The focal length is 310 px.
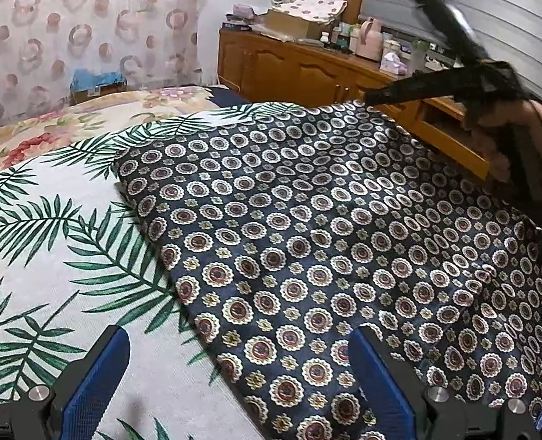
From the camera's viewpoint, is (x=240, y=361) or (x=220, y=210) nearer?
(x=240, y=361)

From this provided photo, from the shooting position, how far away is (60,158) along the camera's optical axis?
264mm

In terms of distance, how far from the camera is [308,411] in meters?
0.122

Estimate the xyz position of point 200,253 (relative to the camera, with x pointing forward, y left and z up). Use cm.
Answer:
(17.8, 4.1, -2.0)

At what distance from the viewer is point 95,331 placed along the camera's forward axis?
5.56 inches

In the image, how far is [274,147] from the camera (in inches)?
10.62

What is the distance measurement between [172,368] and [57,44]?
2.025 meters

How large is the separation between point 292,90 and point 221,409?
174.1cm

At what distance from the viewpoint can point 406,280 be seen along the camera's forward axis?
7.66 inches

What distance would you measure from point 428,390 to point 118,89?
1907 mm

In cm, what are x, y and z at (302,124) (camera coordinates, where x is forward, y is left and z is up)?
(30.0, -3.3, 9.6)

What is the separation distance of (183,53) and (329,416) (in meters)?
2.213

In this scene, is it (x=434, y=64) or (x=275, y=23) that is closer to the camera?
(x=434, y=64)

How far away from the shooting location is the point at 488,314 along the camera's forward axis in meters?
0.174

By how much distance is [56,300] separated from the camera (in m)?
0.149

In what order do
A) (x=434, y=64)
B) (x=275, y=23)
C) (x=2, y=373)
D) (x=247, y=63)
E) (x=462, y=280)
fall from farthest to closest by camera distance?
(x=247, y=63) > (x=275, y=23) > (x=434, y=64) > (x=462, y=280) > (x=2, y=373)

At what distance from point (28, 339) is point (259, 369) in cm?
13.2

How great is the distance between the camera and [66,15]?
1230 millimetres

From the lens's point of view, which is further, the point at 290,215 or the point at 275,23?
the point at 275,23

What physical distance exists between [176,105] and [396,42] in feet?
3.916

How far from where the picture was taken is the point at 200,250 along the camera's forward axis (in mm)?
180

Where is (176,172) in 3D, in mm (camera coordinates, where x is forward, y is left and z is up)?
(218, 69, 35)

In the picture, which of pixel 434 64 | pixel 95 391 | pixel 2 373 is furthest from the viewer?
pixel 434 64
